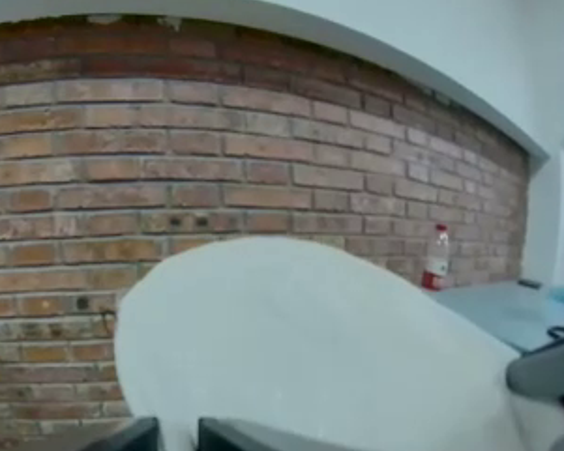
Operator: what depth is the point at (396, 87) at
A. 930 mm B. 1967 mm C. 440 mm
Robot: A
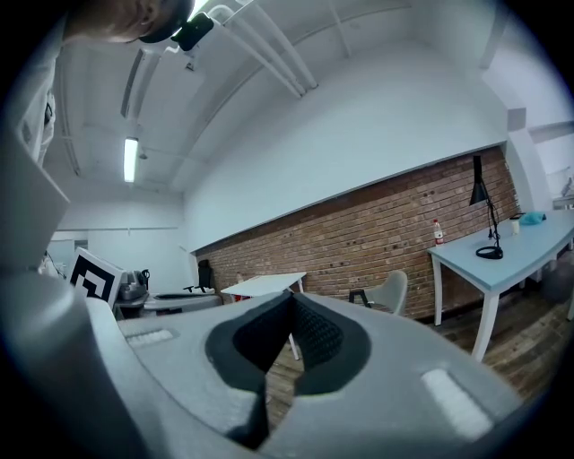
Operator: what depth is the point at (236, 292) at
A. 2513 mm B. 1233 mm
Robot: B
